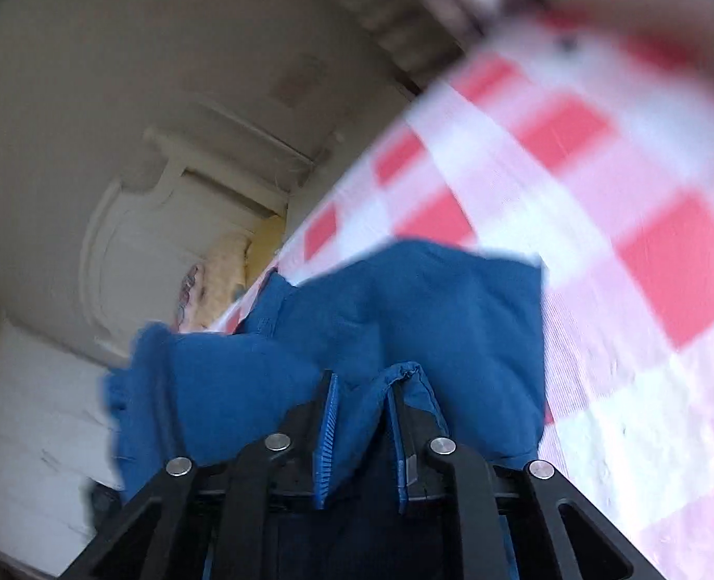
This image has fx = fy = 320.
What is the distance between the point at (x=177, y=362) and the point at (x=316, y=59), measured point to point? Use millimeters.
About 905 millimeters
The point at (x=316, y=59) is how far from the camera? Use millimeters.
About 732 millimeters
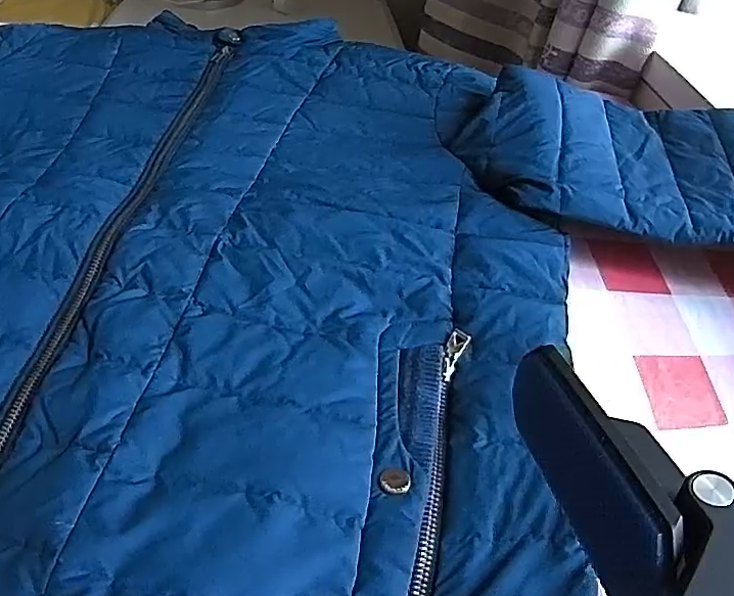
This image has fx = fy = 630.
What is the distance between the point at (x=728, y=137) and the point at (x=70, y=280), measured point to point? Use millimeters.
About 489 millimeters
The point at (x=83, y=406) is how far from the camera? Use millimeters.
About 238 millimeters
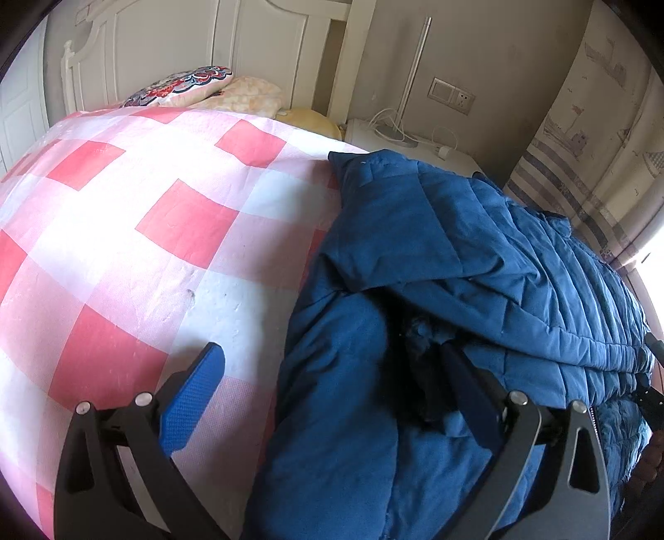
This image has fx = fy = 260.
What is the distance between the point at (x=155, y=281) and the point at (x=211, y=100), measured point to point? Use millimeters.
About 611 millimeters
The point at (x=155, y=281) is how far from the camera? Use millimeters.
About 116 millimeters
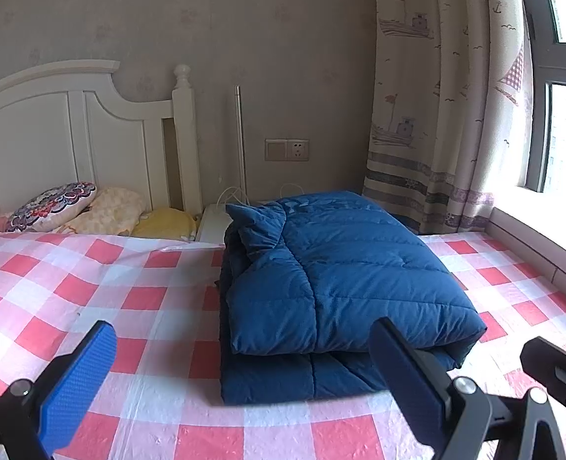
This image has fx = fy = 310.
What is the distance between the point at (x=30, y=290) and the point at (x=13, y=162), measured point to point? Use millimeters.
About 1070 millimeters
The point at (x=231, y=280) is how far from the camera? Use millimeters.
About 327 millimeters
